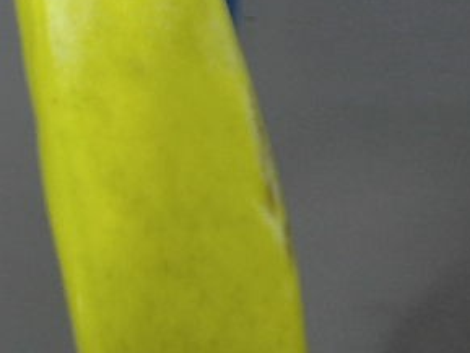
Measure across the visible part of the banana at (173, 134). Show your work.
Physical size ≈ 3.8 cm
Opposite edges: (41, 161), (261, 117)
Size in the image = √((261 − 41)² + (161 − 117)²) = 224 px
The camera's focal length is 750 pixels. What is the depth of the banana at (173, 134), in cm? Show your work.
Depth = focal length × physical size ÷ size in the image = 750 × 3.8 ÷ 224 = 12.7 cm
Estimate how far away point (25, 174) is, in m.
0.409
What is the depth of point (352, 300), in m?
0.340
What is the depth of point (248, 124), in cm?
12.5
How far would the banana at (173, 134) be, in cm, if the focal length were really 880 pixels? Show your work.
Depth = focal length × physical size ÷ size in the image = 880 × 3.8 ÷ 224 = 14.9 cm
